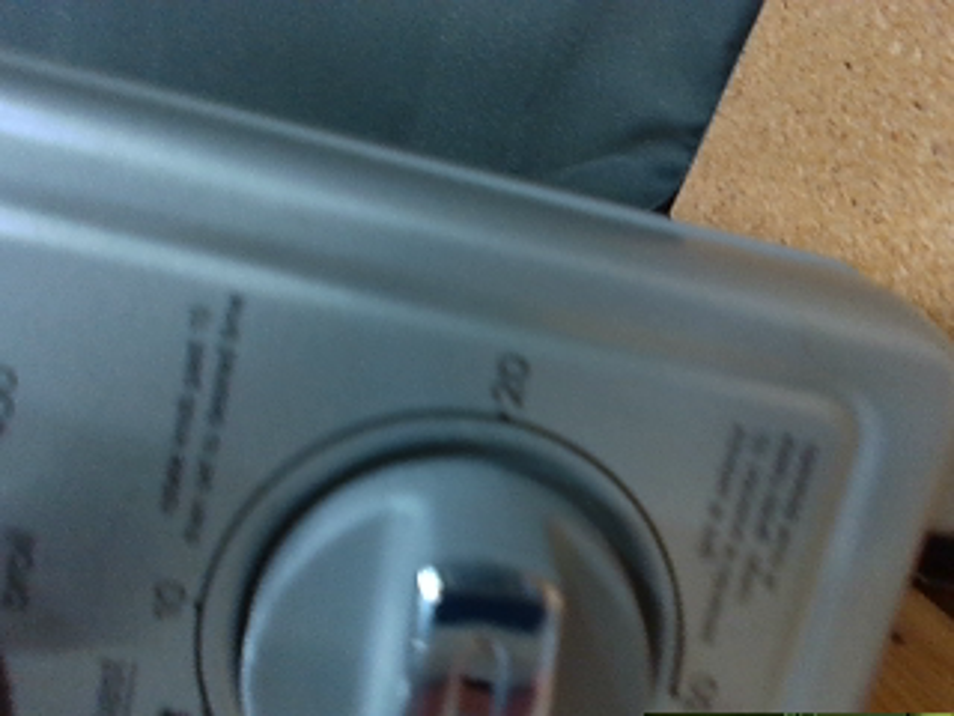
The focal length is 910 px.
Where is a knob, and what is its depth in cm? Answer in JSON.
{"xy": [445, 589], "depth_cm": 6.4}
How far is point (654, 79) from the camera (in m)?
0.340
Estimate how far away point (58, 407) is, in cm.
7.5
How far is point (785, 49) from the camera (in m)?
0.288
